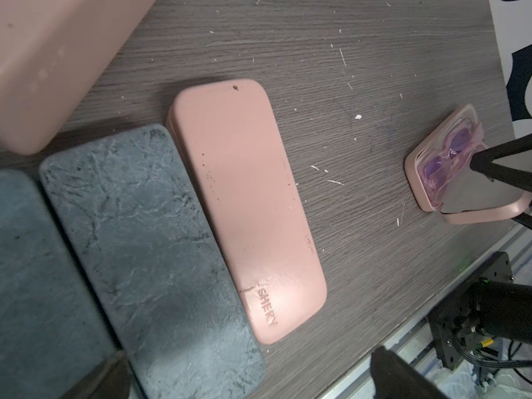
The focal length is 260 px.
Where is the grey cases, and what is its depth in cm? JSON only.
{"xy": [150, 259], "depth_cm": 13.3}
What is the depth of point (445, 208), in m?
0.294
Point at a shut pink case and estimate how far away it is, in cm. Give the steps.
Location: (246, 206)
Edge pixels: (205, 84), (305, 320)
Size in pixels = √((305 − 205)² + (320 − 84)²) = 256 px
Physical size ≈ 16.0 cm
Distance = focal length × physical size / size in pixels = 260 × 16.0 / 256 = 16.2 cm
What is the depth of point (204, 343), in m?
0.142
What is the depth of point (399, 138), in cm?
29.3
